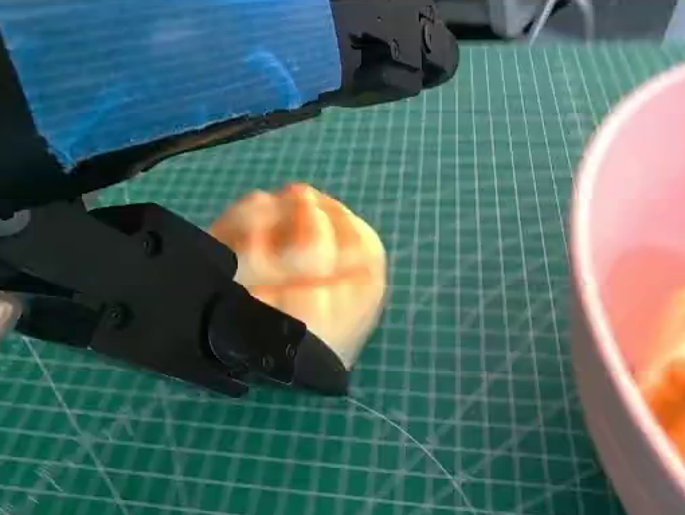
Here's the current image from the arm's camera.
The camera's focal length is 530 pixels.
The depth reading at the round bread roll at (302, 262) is 174 mm.
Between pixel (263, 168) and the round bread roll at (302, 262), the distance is 112 mm.
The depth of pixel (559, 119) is 279 mm.
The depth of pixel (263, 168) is 272 mm.
